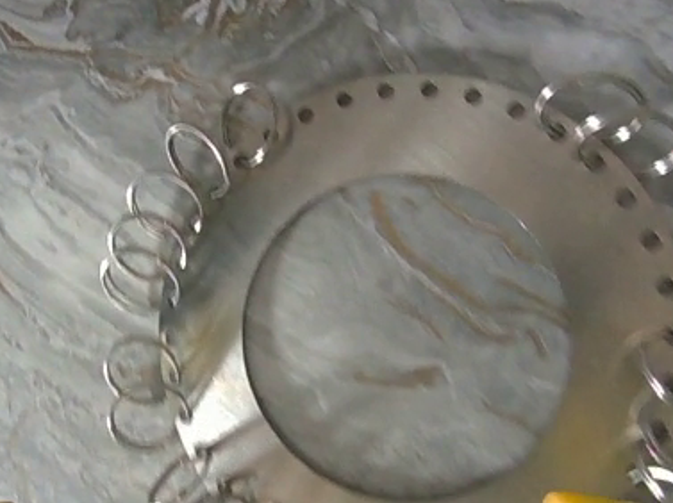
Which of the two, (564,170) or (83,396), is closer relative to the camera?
(564,170)

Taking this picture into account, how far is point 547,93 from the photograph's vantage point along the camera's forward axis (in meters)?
0.179

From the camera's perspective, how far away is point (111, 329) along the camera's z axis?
0.210 metres

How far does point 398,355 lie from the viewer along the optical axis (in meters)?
0.187

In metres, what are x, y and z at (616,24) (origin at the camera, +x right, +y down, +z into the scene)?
(0.068, -0.055, 0.177)

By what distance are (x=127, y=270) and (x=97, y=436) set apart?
2.10 inches

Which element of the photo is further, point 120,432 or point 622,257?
point 120,432

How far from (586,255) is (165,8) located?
140mm

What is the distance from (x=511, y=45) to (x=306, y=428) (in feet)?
0.378

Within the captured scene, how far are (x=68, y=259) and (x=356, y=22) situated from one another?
113mm

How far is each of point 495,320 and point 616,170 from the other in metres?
0.046

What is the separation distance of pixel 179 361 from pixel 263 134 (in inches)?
2.78

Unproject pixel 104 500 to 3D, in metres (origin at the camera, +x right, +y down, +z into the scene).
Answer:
(-0.072, 0.077, 0.207)

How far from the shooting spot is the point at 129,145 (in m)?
0.211

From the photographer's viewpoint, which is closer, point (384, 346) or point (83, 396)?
point (384, 346)

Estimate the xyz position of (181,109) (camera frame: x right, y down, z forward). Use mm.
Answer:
(-47, -43, 207)

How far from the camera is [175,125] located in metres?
0.207

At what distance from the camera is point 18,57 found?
0.224 metres

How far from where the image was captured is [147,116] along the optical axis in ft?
0.689

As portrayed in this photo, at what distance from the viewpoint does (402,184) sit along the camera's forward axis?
0.619ft

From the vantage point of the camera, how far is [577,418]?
0.174 meters
